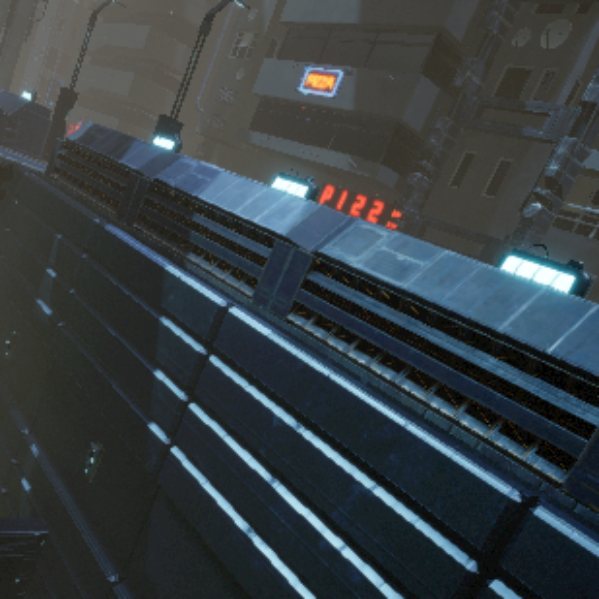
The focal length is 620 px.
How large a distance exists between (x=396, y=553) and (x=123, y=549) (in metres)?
6.69

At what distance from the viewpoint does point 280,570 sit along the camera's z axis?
857 cm

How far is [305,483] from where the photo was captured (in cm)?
865

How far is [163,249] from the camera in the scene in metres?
13.5

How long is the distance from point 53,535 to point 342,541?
863 centimetres

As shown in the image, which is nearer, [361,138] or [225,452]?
[225,452]

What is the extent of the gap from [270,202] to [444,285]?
4.40 meters

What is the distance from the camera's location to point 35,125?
2477 cm

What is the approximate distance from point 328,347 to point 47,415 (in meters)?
9.27

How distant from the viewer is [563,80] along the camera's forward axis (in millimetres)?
21984

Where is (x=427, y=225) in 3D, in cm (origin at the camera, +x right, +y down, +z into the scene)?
(416, -230, 2214)

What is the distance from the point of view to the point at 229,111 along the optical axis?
32162 millimetres

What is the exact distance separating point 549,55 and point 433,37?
12.4 ft

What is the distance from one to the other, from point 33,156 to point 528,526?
79.3 ft

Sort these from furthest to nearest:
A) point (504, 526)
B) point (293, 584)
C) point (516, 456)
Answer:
point (293, 584) → point (516, 456) → point (504, 526)

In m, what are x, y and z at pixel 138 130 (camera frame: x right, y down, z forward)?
(-11.17, -11.11, 43.03)

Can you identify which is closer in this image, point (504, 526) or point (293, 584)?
point (504, 526)

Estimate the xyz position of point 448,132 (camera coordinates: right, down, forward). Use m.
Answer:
(4.78, -5.33, 22.31)

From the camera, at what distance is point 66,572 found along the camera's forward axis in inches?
496

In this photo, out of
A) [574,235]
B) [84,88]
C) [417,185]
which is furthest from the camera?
[84,88]

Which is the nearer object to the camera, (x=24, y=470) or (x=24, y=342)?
(x=24, y=470)

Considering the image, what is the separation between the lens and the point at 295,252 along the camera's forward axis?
416 inches

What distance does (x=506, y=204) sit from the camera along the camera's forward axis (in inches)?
872
